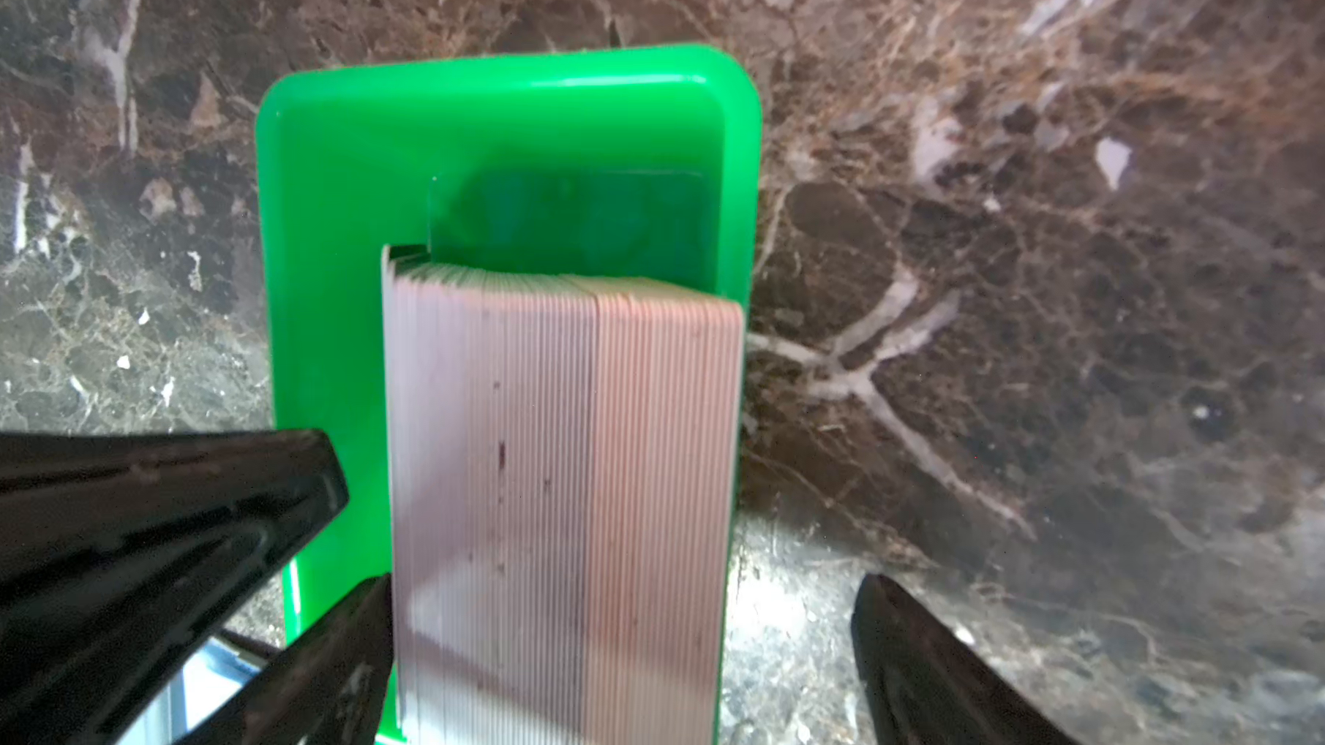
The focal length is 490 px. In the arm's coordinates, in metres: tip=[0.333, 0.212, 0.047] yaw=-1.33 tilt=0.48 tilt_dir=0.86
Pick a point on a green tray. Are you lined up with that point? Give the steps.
Green tray: at (576, 161)
Spot straight below the gripper: (617, 604)
Gap right in the picture ~ -0.017 m
Gap up in the picture ~ 0.083 m
Picture right, in the arm's axes = (cos(yaw), sin(yaw)) = (cos(-1.33), sin(-1.33)) = (0.238, -0.971)
Picture up, in the arm's axes = (-sin(yaw), cos(yaw)) = (0.971, 0.238)
Move = gap right * picture right + gap up * picture up = -0.017 * (0.238, -0.971) + 0.083 * (0.971, 0.238) = (0.077, 0.036) m
Target = tip + move = (0.333, 0.212) + (0.077, 0.036) = (0.410, 0.248) m
Length of the move = sqrt(0.077**2 + 0.036**2) = 0.085 m
Lined up (within 0.02 m)? 0.085 >= 0.02, so no
